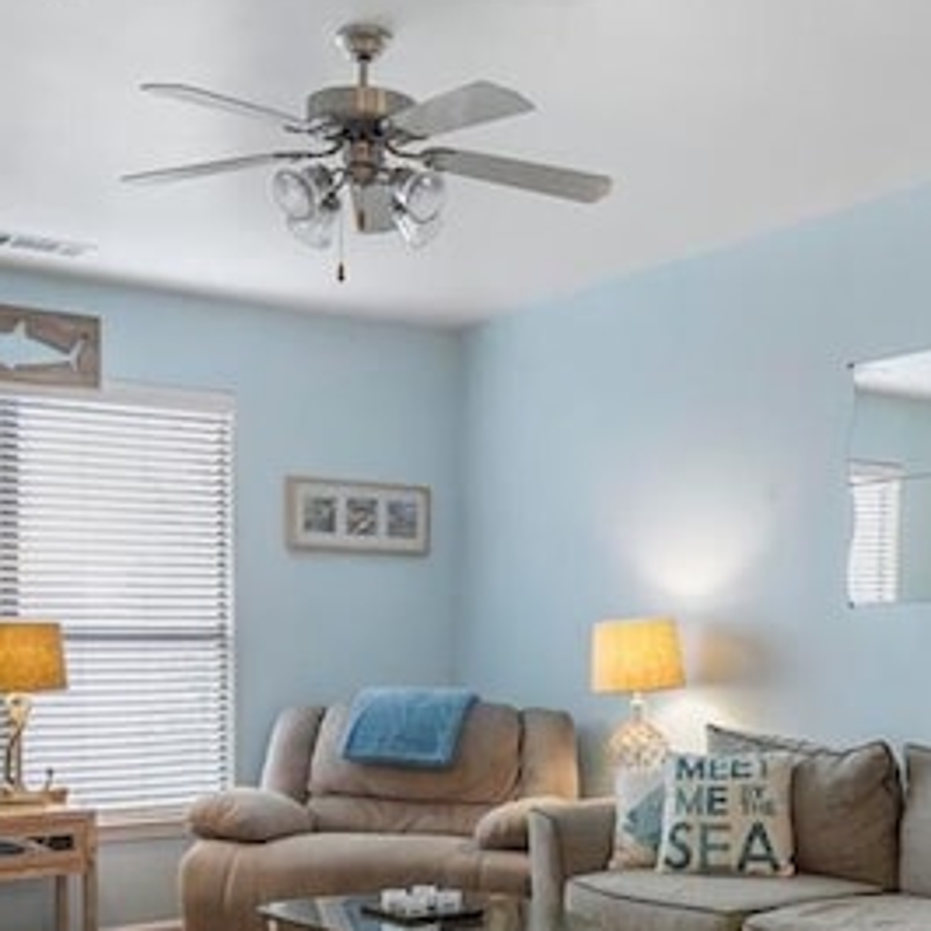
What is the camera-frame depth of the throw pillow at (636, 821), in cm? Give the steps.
Edge pixels: (641, 766), (637, 868)
Physical size across the line of sight ≈ 31.4 cm
Apparent size = √((641 − 637)² + (868 − 766)²) = 102 px
Focal length ≈ 1420 px
Distance = focal length × physical size ÷ apparent size = 1420 × 31.4 ÷ 102 = 437.1 cm
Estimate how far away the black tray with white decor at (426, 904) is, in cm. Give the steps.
Edge pixels: (369, 904), (484, 904)
Physical size across the line of sight ≈ 29.9 cm
Apparent size = 484 − 369 = 115 px
Distance = focal length × physical size ÷ apparent size = 1420 × 29.9 ÷ 115 = 369.2 cm
